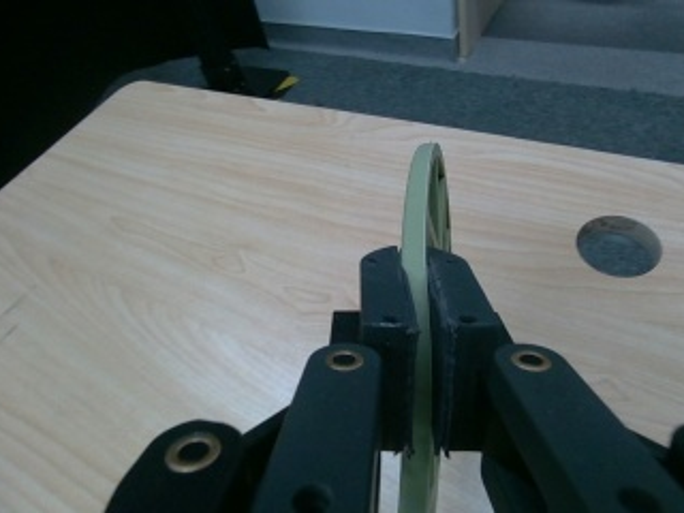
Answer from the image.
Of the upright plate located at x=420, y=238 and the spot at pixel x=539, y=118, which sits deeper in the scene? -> spot at pixel x=539, y=118
